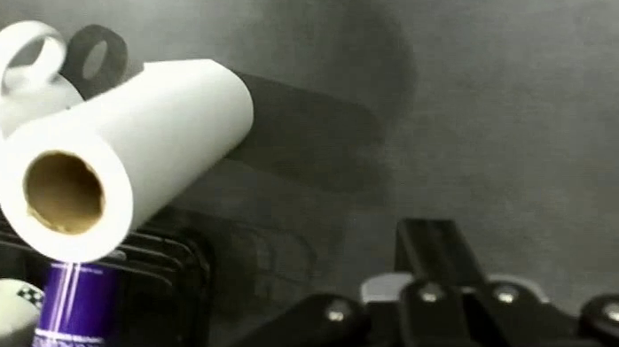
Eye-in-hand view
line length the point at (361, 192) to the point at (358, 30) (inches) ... 4.6
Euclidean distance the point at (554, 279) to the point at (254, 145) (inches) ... 9.4
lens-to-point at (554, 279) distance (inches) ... 18.3
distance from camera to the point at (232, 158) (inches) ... 19.4
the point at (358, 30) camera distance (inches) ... 17.8
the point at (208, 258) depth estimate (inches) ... 19.7
